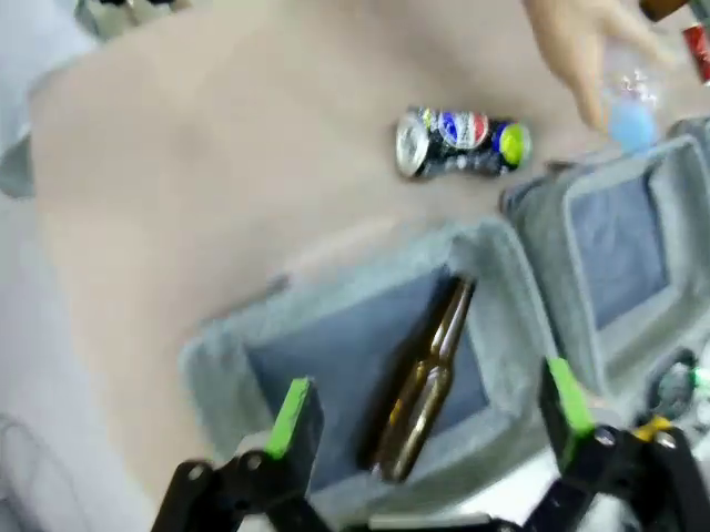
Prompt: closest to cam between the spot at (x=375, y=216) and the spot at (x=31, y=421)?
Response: spot at (x=375, y=216)

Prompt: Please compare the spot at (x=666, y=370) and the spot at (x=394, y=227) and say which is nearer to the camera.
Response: spot at (x=394, y=227)

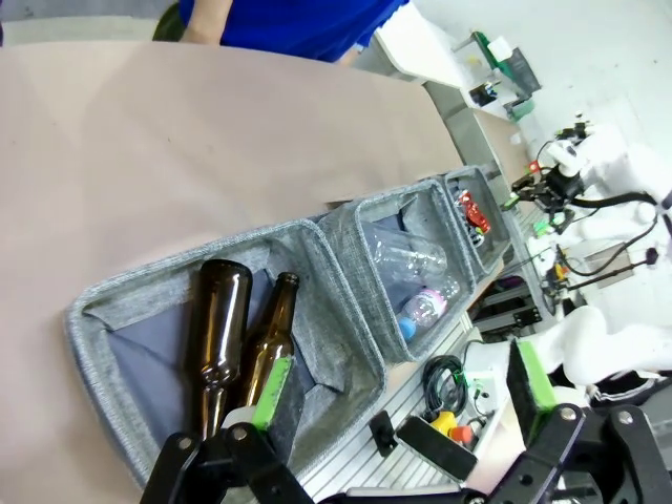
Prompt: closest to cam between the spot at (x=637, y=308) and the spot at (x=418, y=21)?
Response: spot at (x=418, y=21)

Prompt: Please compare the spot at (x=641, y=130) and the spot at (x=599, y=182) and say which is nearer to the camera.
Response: spot at (x=599, y=182)

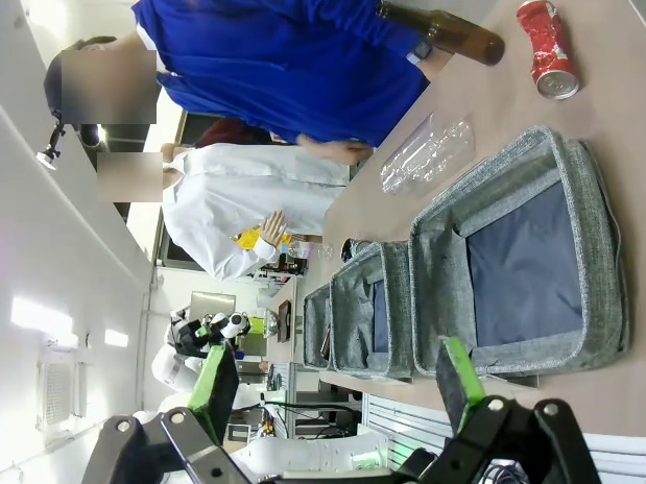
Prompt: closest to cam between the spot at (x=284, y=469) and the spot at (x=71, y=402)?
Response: spot at (x=284, y=469)

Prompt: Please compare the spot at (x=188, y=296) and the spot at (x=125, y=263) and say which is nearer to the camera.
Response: spot at (x=125, y=263)

